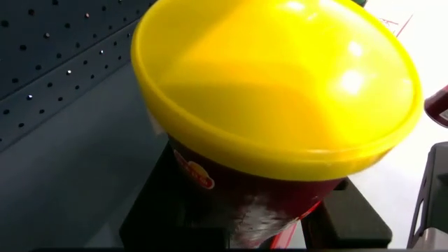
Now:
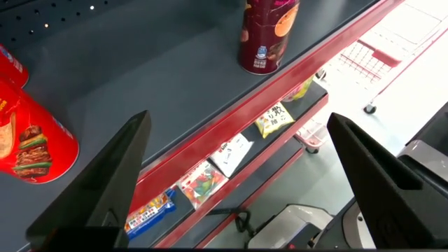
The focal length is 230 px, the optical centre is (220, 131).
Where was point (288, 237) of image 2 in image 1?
out of view
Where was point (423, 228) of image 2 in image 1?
on the gripper
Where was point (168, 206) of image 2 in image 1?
out of view
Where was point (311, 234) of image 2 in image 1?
out of view
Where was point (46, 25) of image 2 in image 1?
out of view
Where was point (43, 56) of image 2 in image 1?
out of view
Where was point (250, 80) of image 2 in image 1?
out of view
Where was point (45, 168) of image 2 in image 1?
out of view
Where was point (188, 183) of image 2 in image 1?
out of view
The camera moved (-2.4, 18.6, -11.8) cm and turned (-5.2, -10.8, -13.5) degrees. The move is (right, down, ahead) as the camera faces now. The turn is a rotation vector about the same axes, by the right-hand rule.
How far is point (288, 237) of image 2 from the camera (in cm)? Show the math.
Same point in image 1: out of view, so can't triangulate
Depth by eye: about 91.6 cm
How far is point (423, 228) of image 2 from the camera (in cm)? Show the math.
Same point in image 1: it moves with the camera, so can't triangulate
Depth by eye: about 6.7 cm
